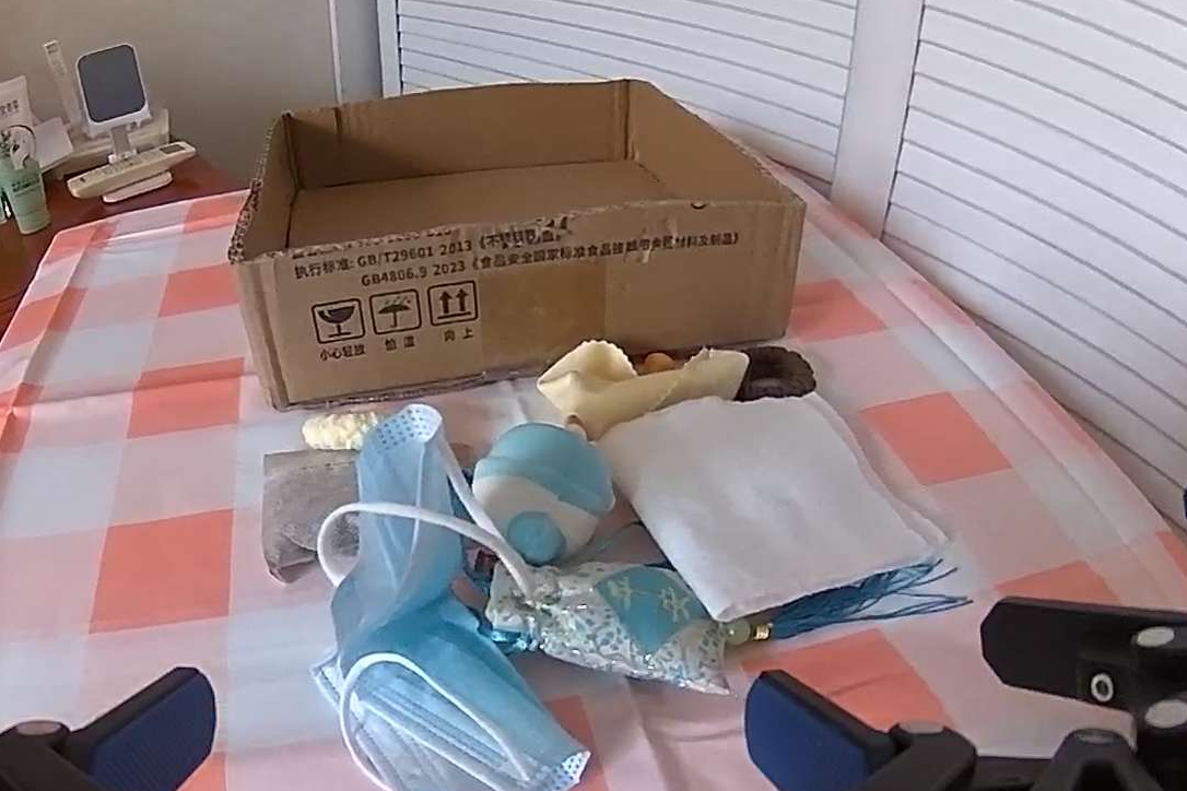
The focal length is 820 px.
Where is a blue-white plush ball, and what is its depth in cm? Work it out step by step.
Position in the image: (547, 494)
Opposite edges: (496, 439), (592, 535)
Span in pixels = sqrt((592 - 496)**2 + (535 - 439)**2) = 136 px
Actual span ~ 4.6 cm
Depth = focal length * actual span / span in pixels = 820 * 4.6 / 136 = 27.7 cm
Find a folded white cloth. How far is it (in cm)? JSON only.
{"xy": [765, 503], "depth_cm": 27.9}
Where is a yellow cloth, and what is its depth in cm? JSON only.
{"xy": [632, 384], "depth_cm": 32.1}
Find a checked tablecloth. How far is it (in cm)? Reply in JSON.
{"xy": [75, 515], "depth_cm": 31.9}
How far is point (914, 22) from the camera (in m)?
0.428
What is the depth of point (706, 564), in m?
0.255
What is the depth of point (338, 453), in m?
0.314
